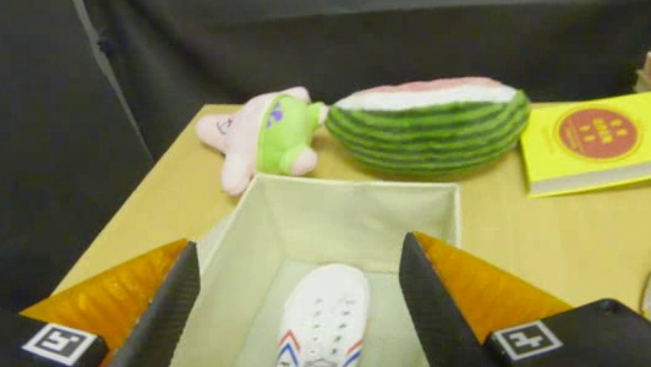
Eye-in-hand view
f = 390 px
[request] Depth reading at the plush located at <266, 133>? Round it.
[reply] Approx. 55 cm
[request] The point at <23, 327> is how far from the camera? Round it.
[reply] Approx. 7 cm
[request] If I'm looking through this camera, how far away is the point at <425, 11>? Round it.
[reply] Approx. 63 cm
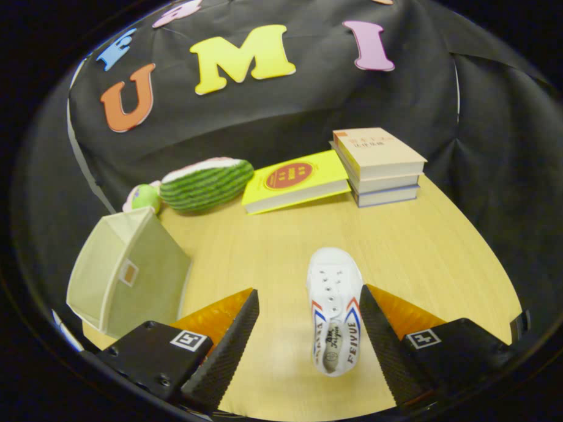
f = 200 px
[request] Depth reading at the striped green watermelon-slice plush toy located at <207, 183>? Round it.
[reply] Approx. 48 cm
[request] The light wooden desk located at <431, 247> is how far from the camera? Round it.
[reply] Approx. 30 cm
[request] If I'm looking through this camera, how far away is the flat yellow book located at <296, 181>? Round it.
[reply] Approx. 47 cm
